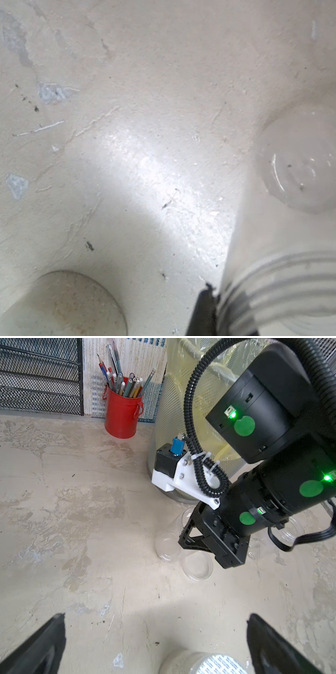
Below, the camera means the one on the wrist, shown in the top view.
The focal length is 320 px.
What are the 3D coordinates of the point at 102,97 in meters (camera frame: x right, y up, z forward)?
(-0.038, 0.041, 0.206)

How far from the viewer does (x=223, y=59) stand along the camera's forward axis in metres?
0.175

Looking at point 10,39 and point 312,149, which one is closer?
point 312,149

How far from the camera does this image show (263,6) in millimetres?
159

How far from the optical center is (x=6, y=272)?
0.278 m

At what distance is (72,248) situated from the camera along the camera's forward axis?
0.251m

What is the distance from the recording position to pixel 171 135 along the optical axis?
199 millimetres

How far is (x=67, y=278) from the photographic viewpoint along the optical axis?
9.92 inches

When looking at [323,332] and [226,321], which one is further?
[323,332]

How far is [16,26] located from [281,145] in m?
0.173

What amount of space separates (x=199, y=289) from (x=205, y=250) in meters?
0.029

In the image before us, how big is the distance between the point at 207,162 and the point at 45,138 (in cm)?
10.9

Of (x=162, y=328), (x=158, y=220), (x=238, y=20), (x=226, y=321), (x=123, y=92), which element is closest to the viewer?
(x=226, y=321)

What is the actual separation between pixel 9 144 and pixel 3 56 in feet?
0.179

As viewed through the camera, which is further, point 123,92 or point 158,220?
point 158,220

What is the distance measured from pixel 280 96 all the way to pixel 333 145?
39 mm

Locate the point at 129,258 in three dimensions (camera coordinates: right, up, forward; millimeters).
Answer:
(-24, -57, 239)

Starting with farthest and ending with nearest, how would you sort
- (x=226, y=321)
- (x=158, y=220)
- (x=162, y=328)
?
(x=162, y=328), (x=158, y=220), (x=226, y=321)

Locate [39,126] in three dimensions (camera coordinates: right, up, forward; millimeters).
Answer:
(-81, 27, 227)

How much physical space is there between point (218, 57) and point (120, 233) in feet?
0.423

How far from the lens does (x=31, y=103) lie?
0.731ft

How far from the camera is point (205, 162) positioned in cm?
19.8

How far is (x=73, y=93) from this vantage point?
0.693 ft
